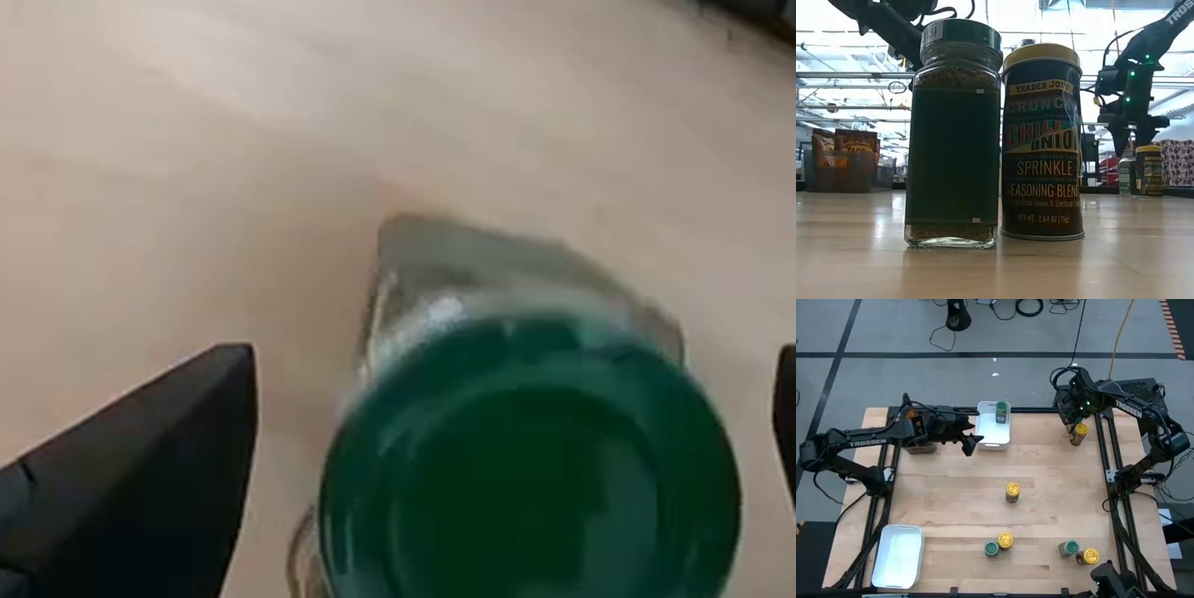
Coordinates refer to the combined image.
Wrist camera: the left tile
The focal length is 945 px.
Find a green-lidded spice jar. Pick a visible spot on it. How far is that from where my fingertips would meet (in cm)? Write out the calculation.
Where the fingertips would meet: pixel (519, 381), depth: about 10.9 cm
Green-lidded spice jar: pixel (529, 512), depth: about 9.9 cm
Forward = object depth - fingertip depth = 9.9 - 10.9 = -1.0 cm
Right of the fingertips: about 0.0 cm
Down from the fingertips: about 1.2 cm
Straight-line distance = sqrt(forward^2 + right^2 + down^2) = sqrt((-1.0)^2 + 0.0^2 + 1.2^2) = 1.6 cm
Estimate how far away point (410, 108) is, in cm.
19.9
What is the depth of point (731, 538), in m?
0.100
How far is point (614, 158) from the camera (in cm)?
20.1
